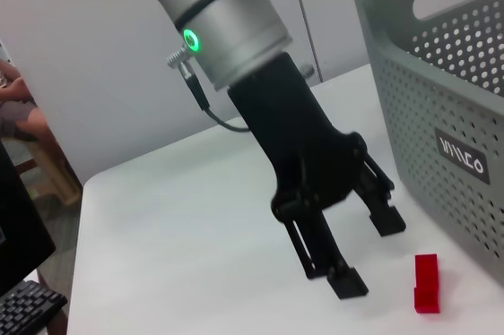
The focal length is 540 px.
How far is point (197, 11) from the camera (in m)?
0.33
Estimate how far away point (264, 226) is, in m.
0.53
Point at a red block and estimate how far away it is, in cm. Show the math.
Pixel: (425, 282)
Edge pixels: (416, 283), (438, 283)
Apparent size = 438 - 416 = 22 px
Physical size: about 1.5 cm
Depth = focal length * physical size / apparent size = 540 * 1.5 / 22 = 36.8 cm
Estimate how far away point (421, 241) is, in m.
0.44
